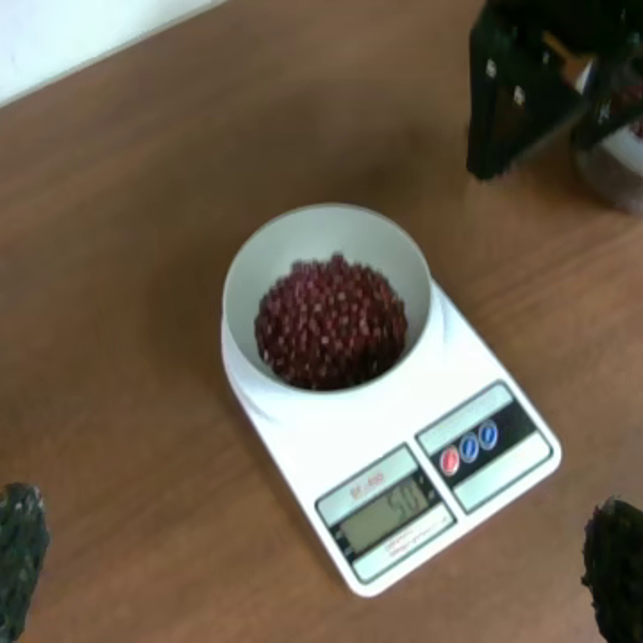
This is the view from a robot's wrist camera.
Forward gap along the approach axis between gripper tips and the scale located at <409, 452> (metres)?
Along the tool axis, the scale located at <409, 452> sits beyond the tool tip by 0.213 m.
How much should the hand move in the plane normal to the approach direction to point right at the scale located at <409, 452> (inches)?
The sideways and vertical offset from the gripper's axis to the scale located at <409, 452> is 2.0 in to the right and 6.1 in down.
